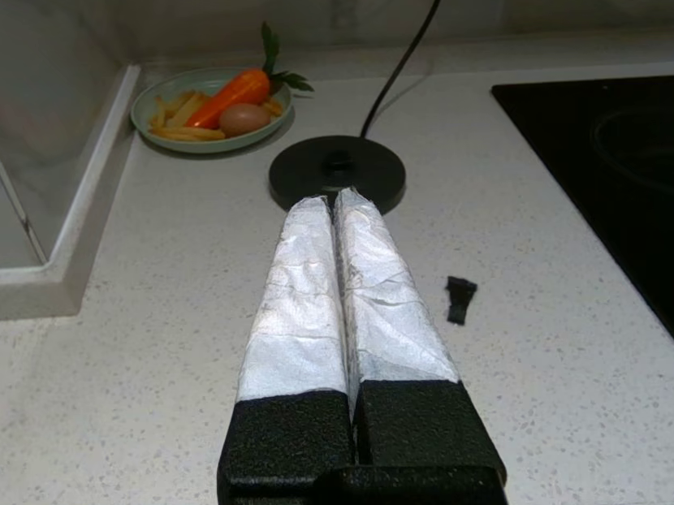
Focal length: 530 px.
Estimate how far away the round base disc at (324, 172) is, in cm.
55.7
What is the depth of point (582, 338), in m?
0.40
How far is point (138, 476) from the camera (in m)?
0.34
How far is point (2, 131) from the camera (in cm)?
36.2
